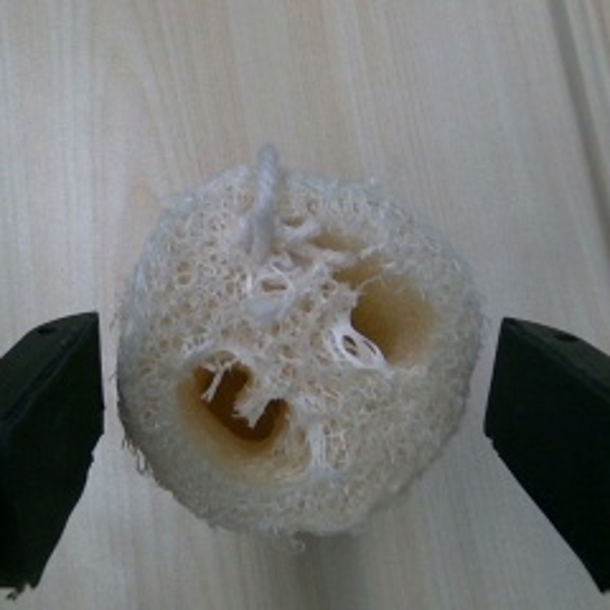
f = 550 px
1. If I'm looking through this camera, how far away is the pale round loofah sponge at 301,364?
9 cm
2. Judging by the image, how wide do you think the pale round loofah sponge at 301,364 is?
6 cm
